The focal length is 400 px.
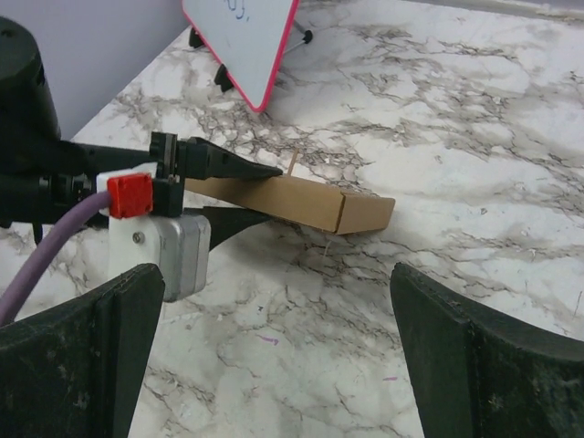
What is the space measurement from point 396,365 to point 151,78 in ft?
2.06

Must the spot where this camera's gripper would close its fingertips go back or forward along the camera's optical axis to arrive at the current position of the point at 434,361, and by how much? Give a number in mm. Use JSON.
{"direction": "back", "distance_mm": 46}

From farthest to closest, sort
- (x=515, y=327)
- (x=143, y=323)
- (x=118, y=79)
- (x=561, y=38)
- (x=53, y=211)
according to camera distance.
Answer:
(x=118, y=79) → (x=561, y=38) → (x=53, y=211) → (x=143, y=323) → (x=515, y=327)

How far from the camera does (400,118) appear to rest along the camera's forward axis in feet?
1.58

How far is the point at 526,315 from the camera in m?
0.33

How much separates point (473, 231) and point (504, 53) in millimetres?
254

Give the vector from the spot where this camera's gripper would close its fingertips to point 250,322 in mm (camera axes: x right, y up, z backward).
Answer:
(-36, -87, -257)

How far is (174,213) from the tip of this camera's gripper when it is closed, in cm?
6.5

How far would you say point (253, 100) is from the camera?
0.53m

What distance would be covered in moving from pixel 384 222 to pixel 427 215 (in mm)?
50

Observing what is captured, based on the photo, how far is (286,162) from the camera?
504mm

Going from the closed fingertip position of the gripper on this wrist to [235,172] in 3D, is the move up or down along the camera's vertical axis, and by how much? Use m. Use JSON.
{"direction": "up", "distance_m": 0.053}

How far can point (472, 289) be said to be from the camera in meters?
0.35

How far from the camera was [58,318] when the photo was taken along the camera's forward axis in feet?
0.29

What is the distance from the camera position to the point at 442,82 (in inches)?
19.39

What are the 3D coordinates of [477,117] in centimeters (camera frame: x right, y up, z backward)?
(21.1, 11.5, -44.9)

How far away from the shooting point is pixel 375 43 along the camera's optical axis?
571mm

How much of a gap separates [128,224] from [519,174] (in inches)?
14.76

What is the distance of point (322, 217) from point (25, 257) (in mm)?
490

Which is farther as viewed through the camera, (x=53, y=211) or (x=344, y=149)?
(x=344, y=149)

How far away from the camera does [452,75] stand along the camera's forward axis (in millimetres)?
494

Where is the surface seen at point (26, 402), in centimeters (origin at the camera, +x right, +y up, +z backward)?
(-5.0, -3.4, -7.3)

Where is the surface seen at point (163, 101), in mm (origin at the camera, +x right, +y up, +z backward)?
(-215, 196, -661)

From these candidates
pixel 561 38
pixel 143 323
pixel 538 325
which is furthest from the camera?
pixel 561 38

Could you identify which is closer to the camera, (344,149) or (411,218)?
(411,218)

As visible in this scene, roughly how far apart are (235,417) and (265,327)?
8.6cm

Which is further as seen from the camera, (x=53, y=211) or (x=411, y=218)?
(x=411, y=218)
